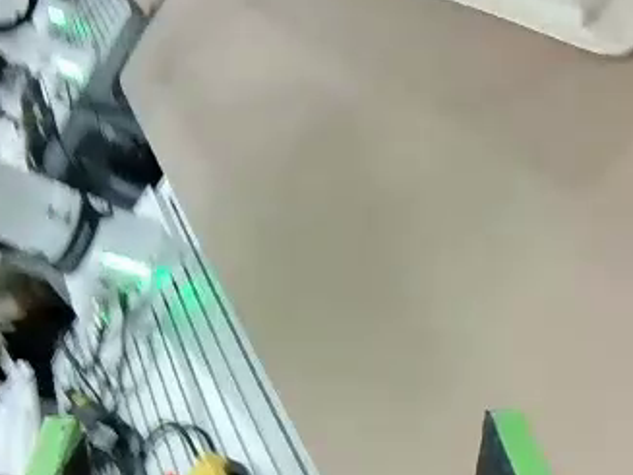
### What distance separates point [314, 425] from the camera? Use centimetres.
approximately 47.0 centimetres

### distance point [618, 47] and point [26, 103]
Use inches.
approximately 94.3 inches

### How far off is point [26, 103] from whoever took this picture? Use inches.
approximately 94.2 inches

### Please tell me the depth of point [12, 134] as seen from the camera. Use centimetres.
approximately 248.7 centimetres

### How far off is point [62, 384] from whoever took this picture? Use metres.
approximately 1.166 metres

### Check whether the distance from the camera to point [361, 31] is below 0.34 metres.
no

